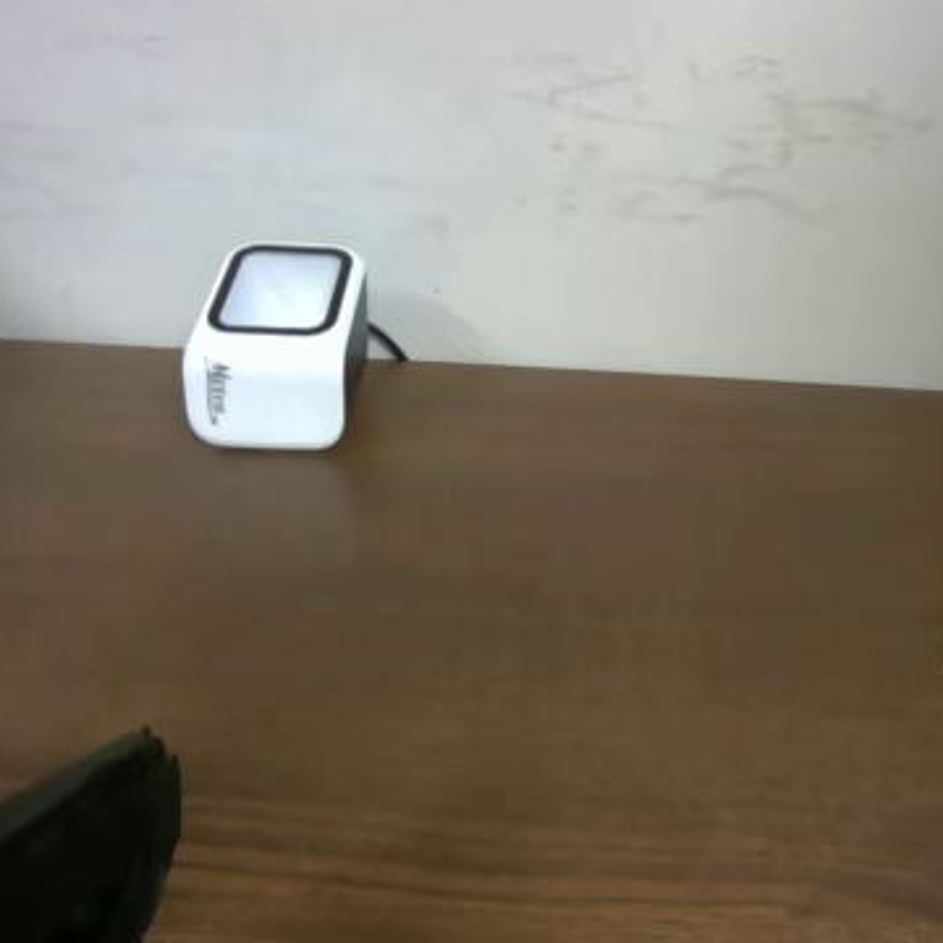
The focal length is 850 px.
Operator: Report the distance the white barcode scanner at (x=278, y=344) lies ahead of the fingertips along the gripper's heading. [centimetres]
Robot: 39.0 centimetres along the approach axis.
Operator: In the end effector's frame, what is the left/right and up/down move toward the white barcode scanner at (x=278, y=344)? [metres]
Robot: It's 0.173 metres left and 0.063 metres down in the gripper's frame.
